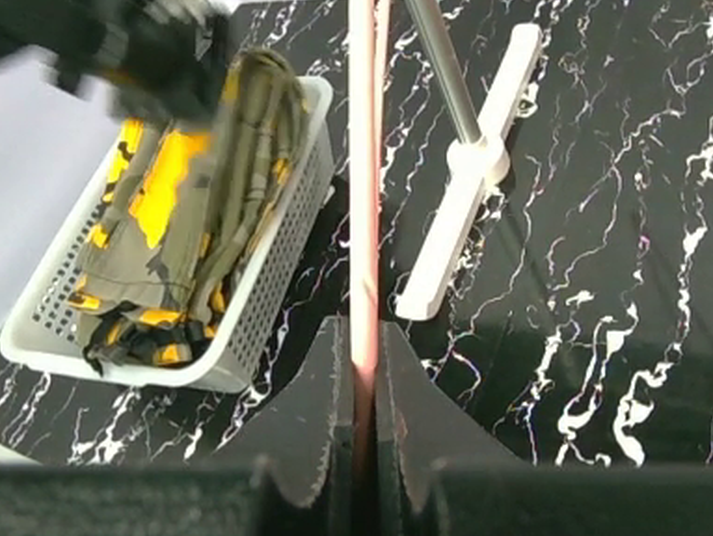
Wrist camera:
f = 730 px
Q: Camera-to-spot at (324, 58) range? Roughly is fine.
A: Approximately 936 millimeters
Q: How far off is the basket at (276, 254) from whoever took this picture? Roughly is fine.
A: Approximately 669 millimeters
Q: What depth would a depth sensor at the camera report for the spot at (451, 149)? Roughly is fine.
A: Approximately 705 millimeters
Q: So is the spot at (237, 192) further from the camera than 310 millimeters, would you say? Return a boolean.
A: True
Q: Checking: how far is the spot at (237, 192) from the spot at (250, 151)? Roughly is fine.
A: Approximately 41 millimeters
Q: I'd like the distance from the camera to the spot at (525, 116). Roughly is fine.
A: Approximately 739 millimeters
Q: At what distance from the camera does the spot at (250, 151) appear? Roughly is fine.
A: Approximately 639 millimeters
Q: Estimate how far the spot at (324, 58) lies from the basket at (276, 254) in the physical scene. Roughly is fine.
A: Approximately 373 millimeters
